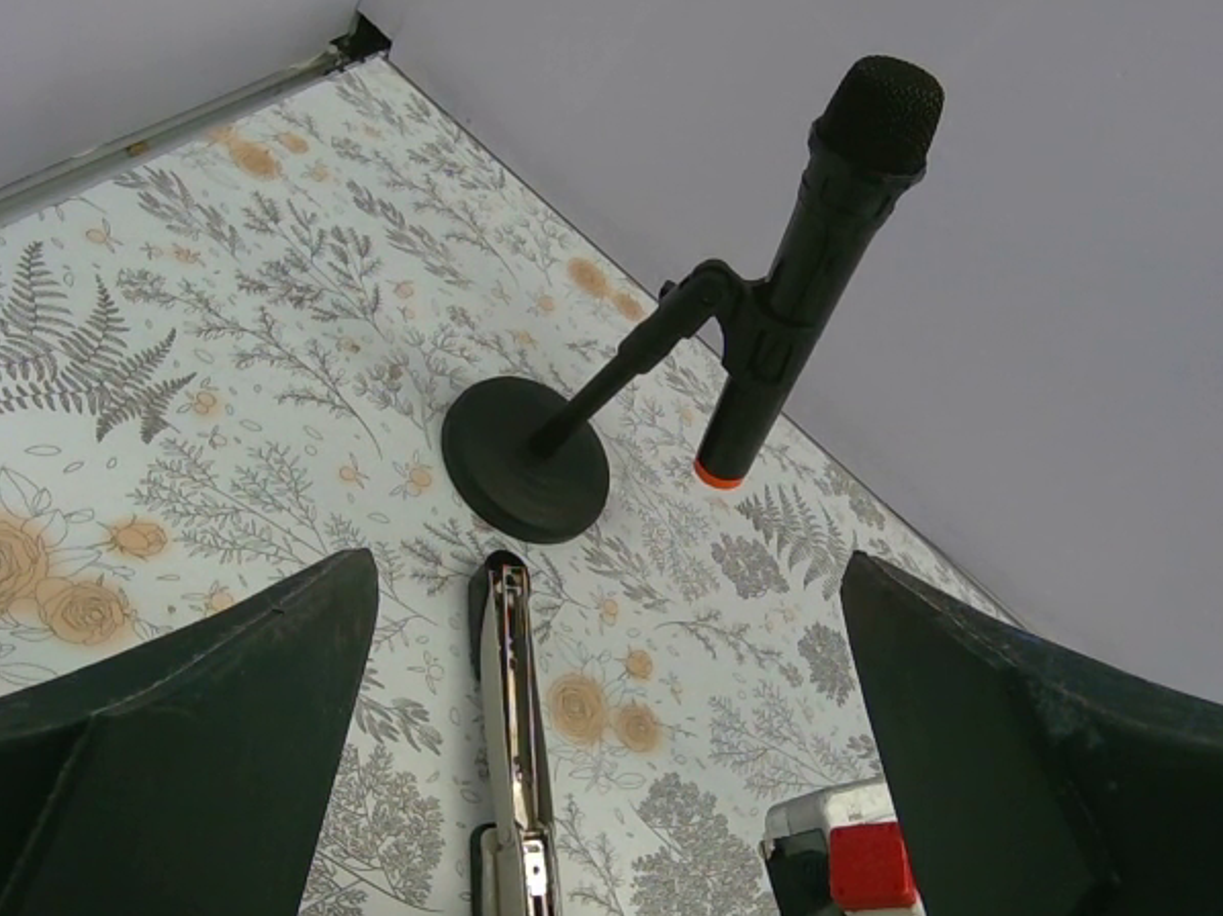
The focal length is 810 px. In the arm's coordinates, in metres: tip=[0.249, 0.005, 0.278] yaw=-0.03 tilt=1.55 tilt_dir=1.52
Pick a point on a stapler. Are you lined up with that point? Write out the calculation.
Stapler: at (514, 857)
Going straight down, the gripper lands at: (221, 848)
Gap right in the image ≈ 0.117 m
Gap up in the image ≈ 0.009 m
Image right, in the arm's axes = (cos(yaw), sin(yaw)) = (cos(-0.03), sin(-0.03)) = (1.000, -0.030)
Image up, in the arm's axes = (-sin(yaw), cos(yaw)) = (0.030, 1.000)
Move = gap right × image right + gap up × image up = 0.117 × (1.000, -0.030) + 0.009 × (0.030, 1.000) = (0.117, 0.005) m
Goal = tip + move = (0.249, 0.005) + (0.117, 0.005) = (0.366, 0.010) m
Length of the move = √(0.117² + 0.005²) = 0.117 m
Lined up (within 0.02 m)? 0.117 ≥ 0.02, so no
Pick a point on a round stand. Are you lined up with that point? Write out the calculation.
Round stand: at (532, 499)
Going straight down, the gripper lands at: (221, 848)
Gap right in the image ≈ 0.113 m
Gap up in the image ≈ 0.207 m
Image right, in the arm's axes = (cos(yaw), sin(yaw)) = (cos(-0.03), sin(-0.03)) = (1.000, -0.030)
Image up, in the arm's axes = (-sin(yaw), cos(yaw)) = (0.030, 1.000)
Move = gap right × image right + gap up × image up = 0.113 × (1.000, -0.030) + 0.207 × (0.030, 1.000) = (0.119, 0.204) m
Goal = tip + move = (0.249, 0.005) + (0.119, 0.204) = (0.368, 0.209) m
Length of the move = √(0.119² + 0.204²) = 0.236 m
Lined up (within 0.02 m)? 0.236 ≥ 0.02, so no
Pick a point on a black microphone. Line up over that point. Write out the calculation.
Black microphone: at (872, 133)
Going straight down, the gripper lands at: (221, 848)
Gap right in the image ≈ 0.098 m
Gap up in the image ≈ 0.219 m
Image right, in the arm's axes = (cos(yaw), sin(yaw)) = (cos(-0.03), sin(-0.03)) = (1.000, -0.030)
Image up, in the arm's axes = (-sin(yaw), cos(yaw)) = (0.030, 1.000)
Move = gap right × image right + gap up × image up = 0.098 × (1.000, -0.030) + 0.219 × (0.030, 1.000) = (0.105, 0.216) m
Goal = tip + move = (0.249, 0.005) + (0.105, 0.216) = (0.354, 0.221) m
Length of the move = √(0.105² + 0.216²) = 0.240 m
Already lined up (within 0.02 m)? 0.240 ≥ 0.02, so no
